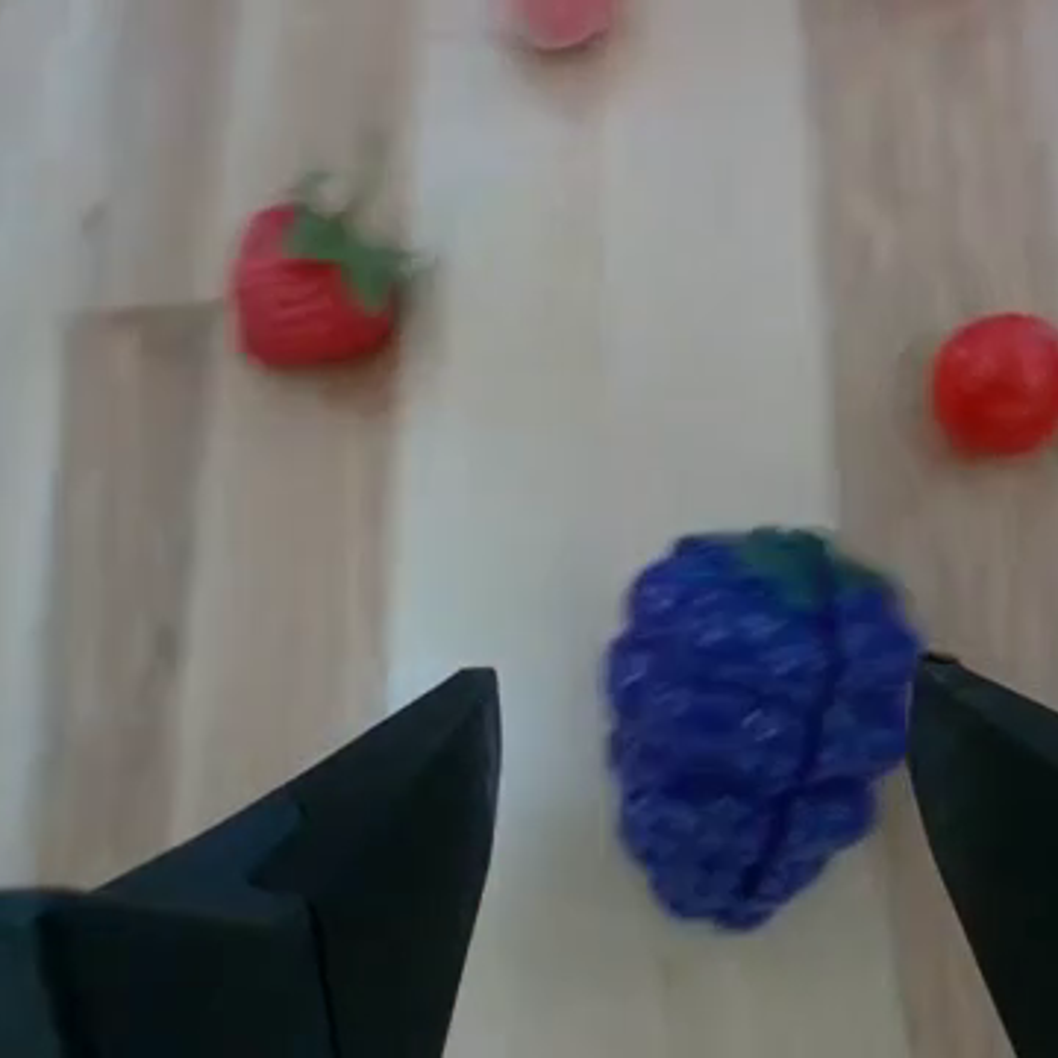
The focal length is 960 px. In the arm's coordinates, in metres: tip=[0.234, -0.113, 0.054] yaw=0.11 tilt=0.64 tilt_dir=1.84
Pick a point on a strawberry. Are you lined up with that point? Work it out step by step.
Strawberry: at (321, 280)
Going straight down, the gripper lands at: (701, 725)
Error right in the image ≈ -0.071 m
Error up in the image ≈ 0.085 m
Image right, in the arm's axes = (cos(yaw), sin(yaw)) = (cos(0.11), sin(0.11)) = (0.994, 0.110)
Image up, in the arm's axes = (-sin(yaw), cos(yaw)) = (-0.110, 0.994)
Move = error right × image right + error up × image up = -0.071 × (0.994, 0.110) + 0.085 × (-0.110, 0.994) = (-0.080, 0.077) m
Target = tip + move = (0.234, -0.113) + (-0.080, 0.077) = (0.154, -0.036) m
Length of the move = √((-0.080)² + 0.077²) = 0.111 m
Lined up (within 0.02 m)? 0.111 ≥ 0.02, so no
